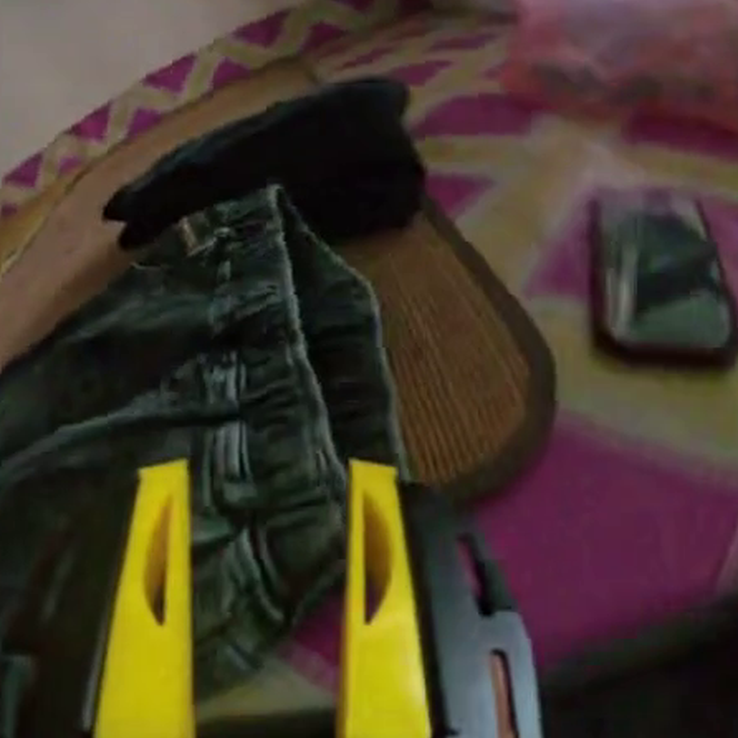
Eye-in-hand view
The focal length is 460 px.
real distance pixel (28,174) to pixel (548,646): 312 centimeters
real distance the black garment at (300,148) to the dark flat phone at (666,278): 42 centimeters
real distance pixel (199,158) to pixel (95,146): 225 centimeters
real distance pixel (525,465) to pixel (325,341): 19 centimeters
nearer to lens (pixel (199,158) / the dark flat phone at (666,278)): the dark flat phone at (666,278)
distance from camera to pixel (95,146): 220 centimeters
